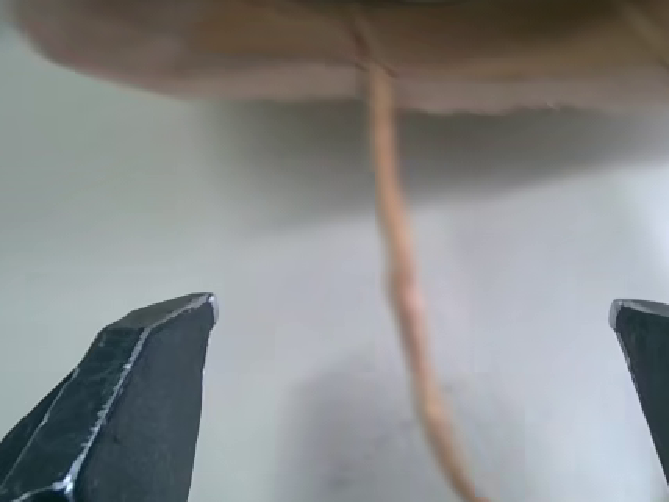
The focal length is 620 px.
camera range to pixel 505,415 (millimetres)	132
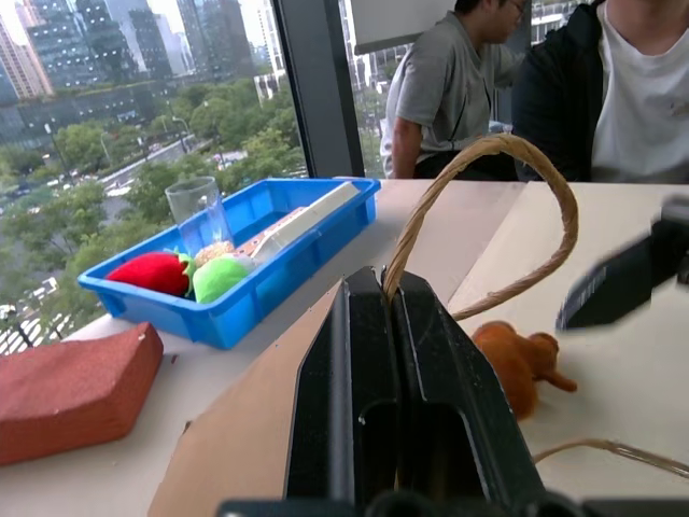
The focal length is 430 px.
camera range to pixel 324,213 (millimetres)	513
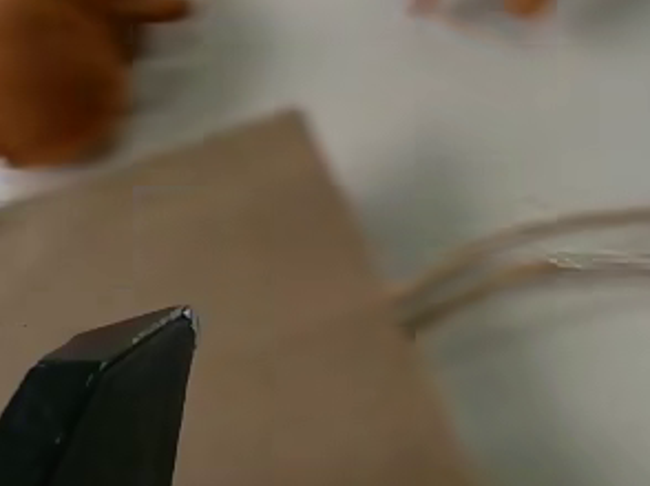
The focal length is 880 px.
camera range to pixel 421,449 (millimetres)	157
